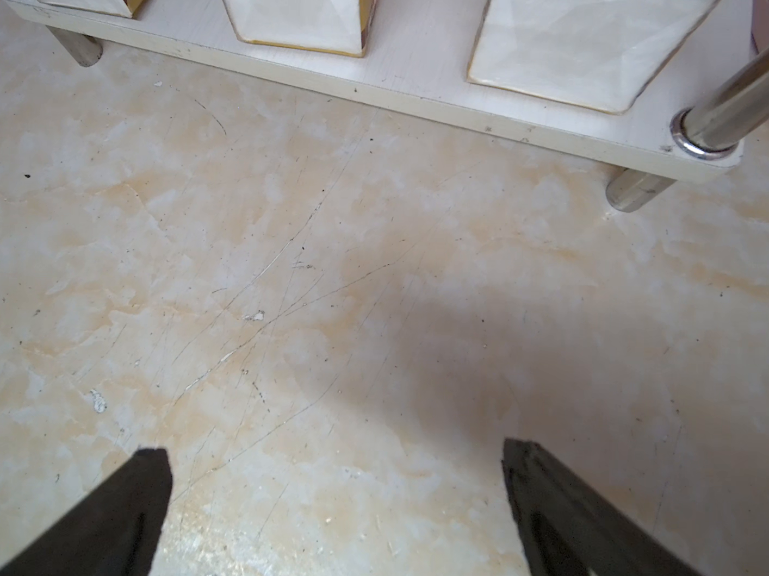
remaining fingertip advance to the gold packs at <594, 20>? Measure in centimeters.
12.9
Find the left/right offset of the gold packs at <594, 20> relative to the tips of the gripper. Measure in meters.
0.114 right
